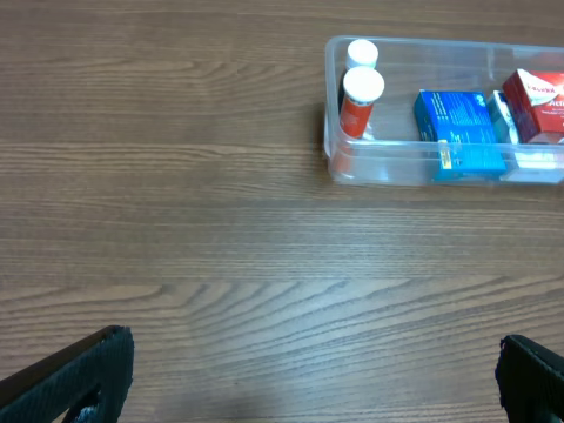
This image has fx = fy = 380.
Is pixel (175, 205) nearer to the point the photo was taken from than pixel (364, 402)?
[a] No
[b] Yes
a
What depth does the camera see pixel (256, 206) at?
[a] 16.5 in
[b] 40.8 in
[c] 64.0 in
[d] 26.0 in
a
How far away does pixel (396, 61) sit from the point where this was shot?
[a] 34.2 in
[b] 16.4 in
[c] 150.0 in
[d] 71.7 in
b
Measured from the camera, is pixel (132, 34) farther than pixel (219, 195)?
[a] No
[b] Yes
b
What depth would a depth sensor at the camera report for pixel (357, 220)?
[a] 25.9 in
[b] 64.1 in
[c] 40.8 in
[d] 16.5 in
d
